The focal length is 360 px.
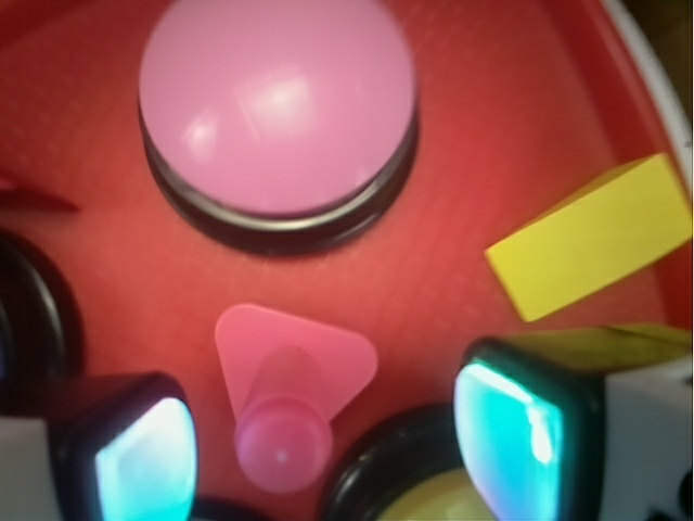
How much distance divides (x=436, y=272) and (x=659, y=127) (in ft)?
0.338

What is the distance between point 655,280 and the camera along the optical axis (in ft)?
0.424

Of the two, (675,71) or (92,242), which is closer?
(92,242)

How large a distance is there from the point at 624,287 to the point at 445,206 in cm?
7.7

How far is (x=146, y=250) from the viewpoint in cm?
11.5

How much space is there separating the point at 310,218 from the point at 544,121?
10.2 centimetres

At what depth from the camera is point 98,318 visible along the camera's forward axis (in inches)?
4.43

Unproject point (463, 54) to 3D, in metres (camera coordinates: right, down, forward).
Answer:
(0.050, -0.078, 0.129)

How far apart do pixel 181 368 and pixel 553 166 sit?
149mm

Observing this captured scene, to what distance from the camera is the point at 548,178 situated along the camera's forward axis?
128 millimetres

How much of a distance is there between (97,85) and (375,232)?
110 mm

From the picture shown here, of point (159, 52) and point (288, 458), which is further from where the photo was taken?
point (159, 52)

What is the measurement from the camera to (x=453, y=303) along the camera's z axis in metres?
0.122

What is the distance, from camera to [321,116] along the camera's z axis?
0.088 m

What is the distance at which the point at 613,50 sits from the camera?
121 millimetres

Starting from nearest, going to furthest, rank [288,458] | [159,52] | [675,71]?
[288,458] → [159,52] → [675,71]

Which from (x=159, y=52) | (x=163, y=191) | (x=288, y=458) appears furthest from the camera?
(x=163, y=191)

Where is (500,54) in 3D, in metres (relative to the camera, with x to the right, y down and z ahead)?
(0.065, -0.080, 0.130)

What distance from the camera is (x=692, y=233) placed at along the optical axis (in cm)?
10.5

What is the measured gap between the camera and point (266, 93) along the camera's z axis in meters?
0.086

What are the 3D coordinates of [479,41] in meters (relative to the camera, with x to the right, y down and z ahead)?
(0.057, -0.085, 0.129)

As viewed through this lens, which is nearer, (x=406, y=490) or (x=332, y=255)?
(x=406, y=490)

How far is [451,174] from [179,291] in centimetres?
10.1
